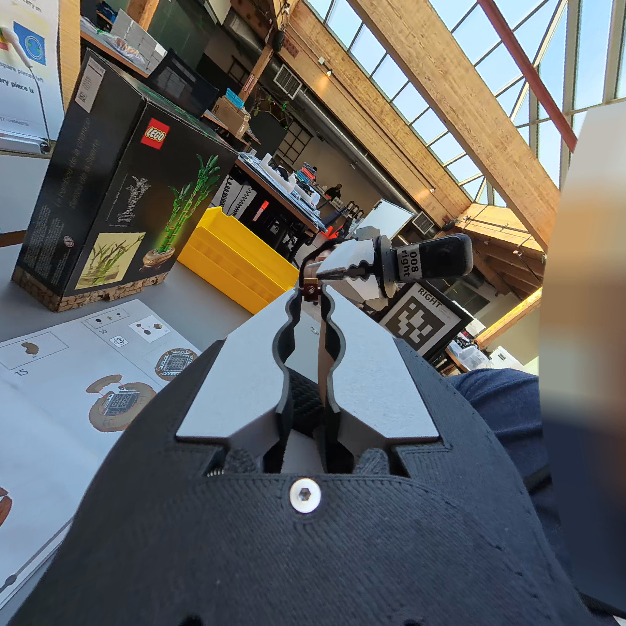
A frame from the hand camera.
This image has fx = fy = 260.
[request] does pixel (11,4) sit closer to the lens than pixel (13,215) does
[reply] Yes
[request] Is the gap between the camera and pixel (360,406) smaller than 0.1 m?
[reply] Yes
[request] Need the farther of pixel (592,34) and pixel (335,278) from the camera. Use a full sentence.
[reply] Between pixel (335,278) and pixel (592,34), the one that lies farther from the camera is pixel (592,34).
